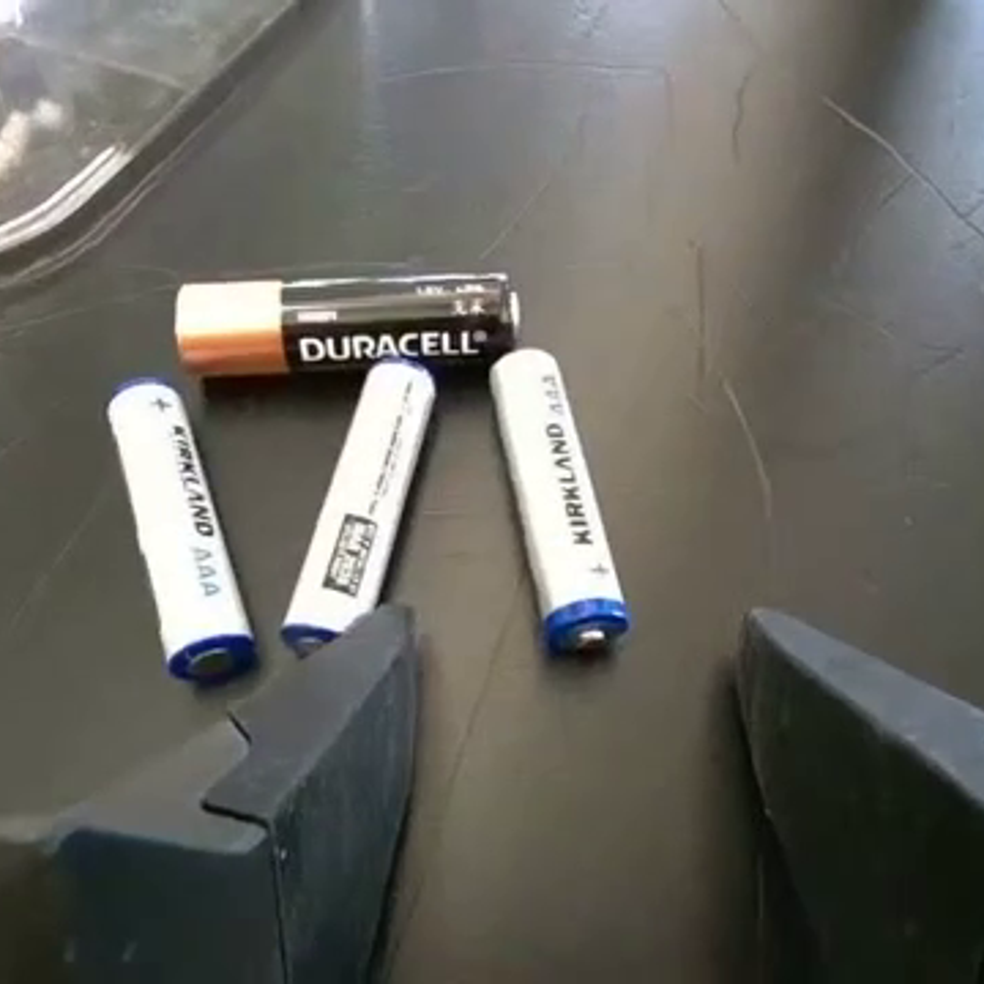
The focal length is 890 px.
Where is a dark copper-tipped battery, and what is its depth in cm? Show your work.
Position in the image: (255, 326)
Edge pixels: (176, 328), (517, 319)
Size in pixels = sqrt((517 - 176)**2 + (328 - 319)**2) = 341 px
Real size ~ 4.8 cm
Distance = focal length * real size / size in pixels = 890 * 4.8 / 341 = 12.5 cm
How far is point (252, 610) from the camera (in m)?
0.11
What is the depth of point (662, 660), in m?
0.11
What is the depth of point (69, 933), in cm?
3.5
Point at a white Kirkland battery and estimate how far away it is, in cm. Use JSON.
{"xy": [340, 583], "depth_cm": 10.7}
